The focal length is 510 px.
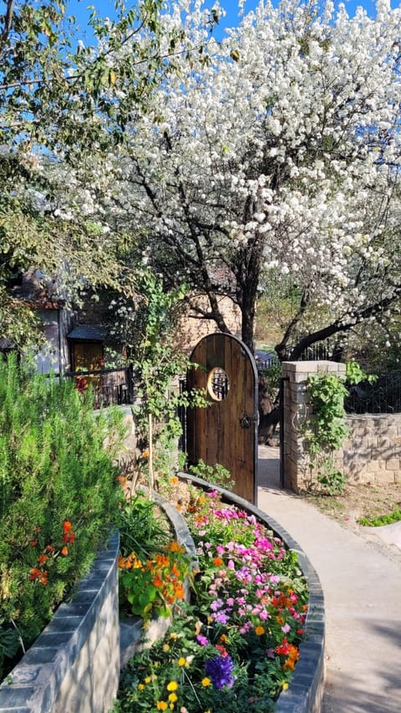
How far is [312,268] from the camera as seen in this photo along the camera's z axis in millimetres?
9477

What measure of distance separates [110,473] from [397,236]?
902cm

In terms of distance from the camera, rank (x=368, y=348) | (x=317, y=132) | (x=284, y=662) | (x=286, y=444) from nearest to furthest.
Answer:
(x=284, y=662) → (x=286, y=444) → (x=317, y=132) → (x=368, y=348)

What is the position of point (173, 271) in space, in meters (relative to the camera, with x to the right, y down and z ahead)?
(-0.57, -1.79, 10.68)

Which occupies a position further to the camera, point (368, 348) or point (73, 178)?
point (368, 348)

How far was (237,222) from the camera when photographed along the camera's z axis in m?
9.19

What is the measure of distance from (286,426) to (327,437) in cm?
68

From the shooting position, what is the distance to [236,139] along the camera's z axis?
8.62 m

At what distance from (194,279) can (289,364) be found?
375 cm

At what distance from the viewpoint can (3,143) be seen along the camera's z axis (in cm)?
585

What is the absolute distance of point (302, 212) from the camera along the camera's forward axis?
28.3 feet

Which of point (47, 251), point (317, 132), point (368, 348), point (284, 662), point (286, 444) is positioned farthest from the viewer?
point (368, 348)

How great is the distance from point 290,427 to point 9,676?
243 inches

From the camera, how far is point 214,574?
3.70 m

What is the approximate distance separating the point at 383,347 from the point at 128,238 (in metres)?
6.46

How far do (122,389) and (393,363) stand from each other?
672 centimetres

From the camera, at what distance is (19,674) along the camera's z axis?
1.61 m

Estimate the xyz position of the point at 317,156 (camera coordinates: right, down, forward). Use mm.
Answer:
(2121, -3635, 9266)

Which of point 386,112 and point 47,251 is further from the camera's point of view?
point 386,112

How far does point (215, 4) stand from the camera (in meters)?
8.88

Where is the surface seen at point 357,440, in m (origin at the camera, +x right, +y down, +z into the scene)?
(2.40, 1.29, 7.81)

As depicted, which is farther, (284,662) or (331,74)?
(331,74)

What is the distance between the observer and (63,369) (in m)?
13.3
